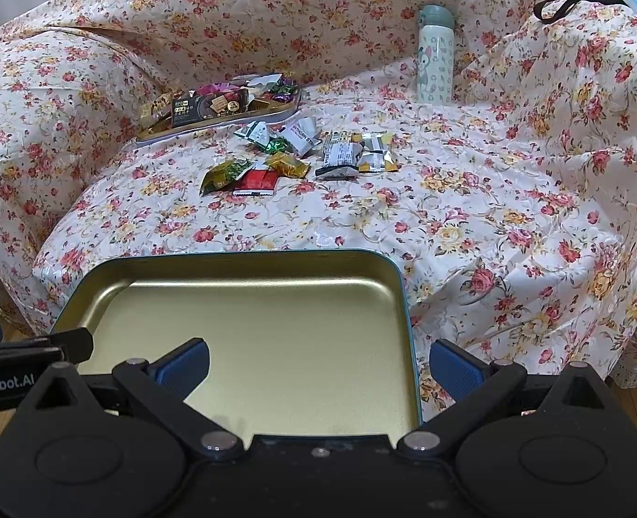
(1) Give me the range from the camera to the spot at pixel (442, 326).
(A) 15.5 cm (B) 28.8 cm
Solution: B
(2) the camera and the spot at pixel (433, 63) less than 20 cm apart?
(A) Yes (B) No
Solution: B
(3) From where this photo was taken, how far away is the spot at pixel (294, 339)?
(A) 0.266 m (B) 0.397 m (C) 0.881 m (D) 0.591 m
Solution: A
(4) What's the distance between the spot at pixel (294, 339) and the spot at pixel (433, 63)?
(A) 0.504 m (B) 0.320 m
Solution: A
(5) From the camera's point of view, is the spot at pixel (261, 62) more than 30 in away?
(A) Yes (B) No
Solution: B
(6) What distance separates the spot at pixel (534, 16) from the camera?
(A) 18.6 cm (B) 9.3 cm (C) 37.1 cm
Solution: C
